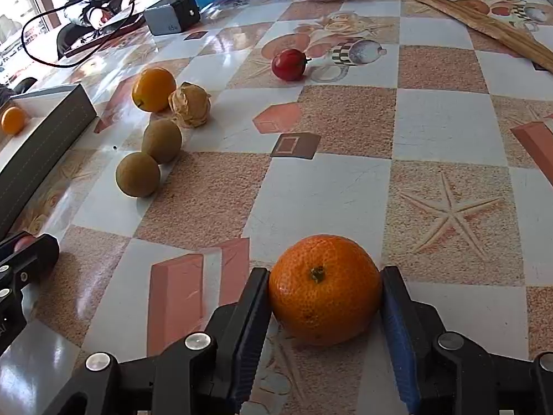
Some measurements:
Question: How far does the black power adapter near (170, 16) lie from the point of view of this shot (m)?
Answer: Around 0.344 metres.

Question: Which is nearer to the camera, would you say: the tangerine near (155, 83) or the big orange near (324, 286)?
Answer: It's the big orange.

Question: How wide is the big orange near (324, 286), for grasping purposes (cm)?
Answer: Looks like 3.6 centimetres.

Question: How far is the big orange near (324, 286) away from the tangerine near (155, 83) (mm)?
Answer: Just about 204 millimetres.

